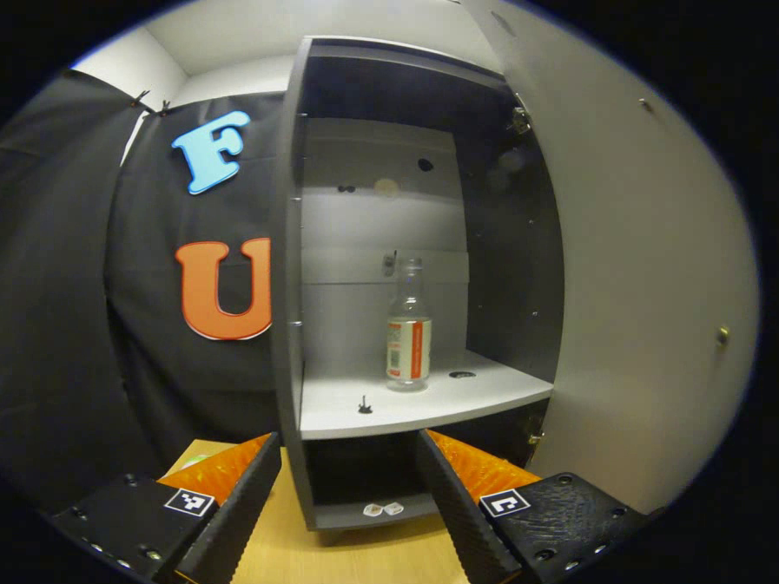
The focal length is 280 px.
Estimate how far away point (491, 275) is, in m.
0.482
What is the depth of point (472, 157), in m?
0.471
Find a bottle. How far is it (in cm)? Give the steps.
Position in the image: (407, 318)
Endpoints: (387, 323), (431, 325)
Span in the image = sqrt((431 - 387)^2 + (325 - 323)^2) = 44 px
True span ≈ 5.8 cm
Distance from the camera = focal length * true span / span in the image = 280 * 5.8 / 44 = 36.9 cm
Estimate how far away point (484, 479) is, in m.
0.086
